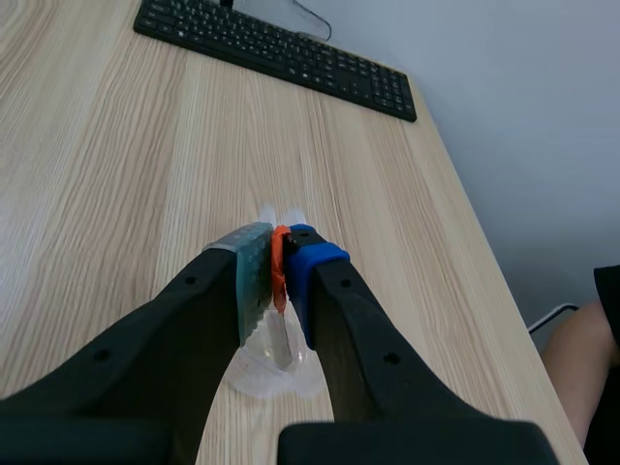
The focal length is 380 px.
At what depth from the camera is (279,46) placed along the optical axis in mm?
553

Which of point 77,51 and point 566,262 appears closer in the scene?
point 77,51

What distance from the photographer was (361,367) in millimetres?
64

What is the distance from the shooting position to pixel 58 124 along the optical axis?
343 mm

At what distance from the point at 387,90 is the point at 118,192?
441mm

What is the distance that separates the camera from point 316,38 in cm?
74.6

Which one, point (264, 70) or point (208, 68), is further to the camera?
point (264, 70)

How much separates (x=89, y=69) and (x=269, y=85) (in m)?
0.211

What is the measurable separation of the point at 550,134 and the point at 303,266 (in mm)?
685

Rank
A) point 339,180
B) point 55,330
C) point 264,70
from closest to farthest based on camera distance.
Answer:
1. point 55,330
2. point 339,180
3. point 264,70

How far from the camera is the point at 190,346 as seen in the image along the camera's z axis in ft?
0.265

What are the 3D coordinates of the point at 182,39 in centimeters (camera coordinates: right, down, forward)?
(-16.9, -24.3, 47.7)

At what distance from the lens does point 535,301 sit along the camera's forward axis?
0.799 metres

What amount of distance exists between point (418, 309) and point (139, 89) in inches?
14.85

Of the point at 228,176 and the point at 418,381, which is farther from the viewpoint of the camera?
the point at 228,176

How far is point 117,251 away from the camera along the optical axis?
0.969 ft

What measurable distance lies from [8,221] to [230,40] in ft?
1.194

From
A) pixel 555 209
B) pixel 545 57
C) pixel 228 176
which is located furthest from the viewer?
pixel 555 209

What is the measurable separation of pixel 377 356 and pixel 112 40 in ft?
1.681

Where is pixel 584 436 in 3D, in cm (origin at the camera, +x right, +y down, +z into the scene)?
(34.1, 26.2, 47.5)

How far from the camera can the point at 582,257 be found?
0.702 metres

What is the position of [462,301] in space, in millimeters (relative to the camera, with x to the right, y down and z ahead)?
(160, 78, 412)

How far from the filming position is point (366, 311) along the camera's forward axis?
0.258 ft
